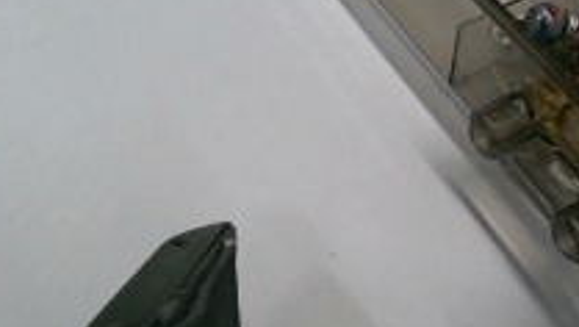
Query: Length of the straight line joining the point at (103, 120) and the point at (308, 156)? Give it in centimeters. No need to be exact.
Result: Estimated: 5 centimeters.
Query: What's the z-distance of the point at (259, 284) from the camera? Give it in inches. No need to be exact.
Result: It's about 5 inches away.
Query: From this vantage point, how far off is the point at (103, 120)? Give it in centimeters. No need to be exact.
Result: 14 centimeters from the camera.
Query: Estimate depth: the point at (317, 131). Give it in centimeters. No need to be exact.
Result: Its depth is about 14 centimeters.
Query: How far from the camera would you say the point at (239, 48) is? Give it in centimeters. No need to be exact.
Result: Approximately 15 centimeters.
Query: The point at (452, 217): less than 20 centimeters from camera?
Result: yep
